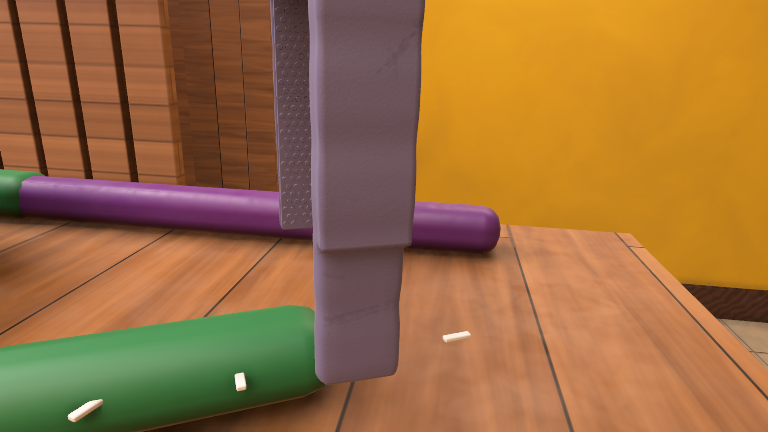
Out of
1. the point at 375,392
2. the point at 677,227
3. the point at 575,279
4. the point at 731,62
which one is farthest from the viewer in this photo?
the point at 677,227

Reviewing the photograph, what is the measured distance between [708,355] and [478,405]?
18.7 centimetres

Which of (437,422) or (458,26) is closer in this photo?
(437,422)

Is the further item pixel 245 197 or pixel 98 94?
pixel 98 94

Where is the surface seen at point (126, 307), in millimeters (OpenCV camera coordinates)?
(-207, 74, 392)

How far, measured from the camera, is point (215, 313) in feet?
1.27

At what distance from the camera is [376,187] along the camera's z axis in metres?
0.12

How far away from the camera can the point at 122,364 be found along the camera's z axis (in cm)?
24.5

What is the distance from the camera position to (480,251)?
0.51 metres

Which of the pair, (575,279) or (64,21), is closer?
(575,279)

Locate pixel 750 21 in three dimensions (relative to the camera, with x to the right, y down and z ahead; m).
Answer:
(1.225, -0.650, 1.628)

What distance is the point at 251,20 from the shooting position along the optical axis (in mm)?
1842

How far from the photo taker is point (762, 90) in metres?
1.69

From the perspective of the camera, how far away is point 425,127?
1884mm

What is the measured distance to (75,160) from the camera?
4.178 feet

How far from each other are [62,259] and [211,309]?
0.20 meters

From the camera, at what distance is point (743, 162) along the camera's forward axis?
1764 mm

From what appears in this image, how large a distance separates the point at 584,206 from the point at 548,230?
141.4 centimetres

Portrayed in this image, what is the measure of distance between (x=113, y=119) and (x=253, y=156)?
79.5 centimetres

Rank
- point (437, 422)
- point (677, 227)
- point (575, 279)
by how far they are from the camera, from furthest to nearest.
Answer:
point (677, 227) > point (575, 279) > point (437, 422)

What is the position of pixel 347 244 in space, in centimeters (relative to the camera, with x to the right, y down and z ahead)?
(-0.9, 0.7, 12.5)

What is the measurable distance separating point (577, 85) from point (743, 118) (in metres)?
0.58

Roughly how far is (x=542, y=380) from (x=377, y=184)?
25.1 cm
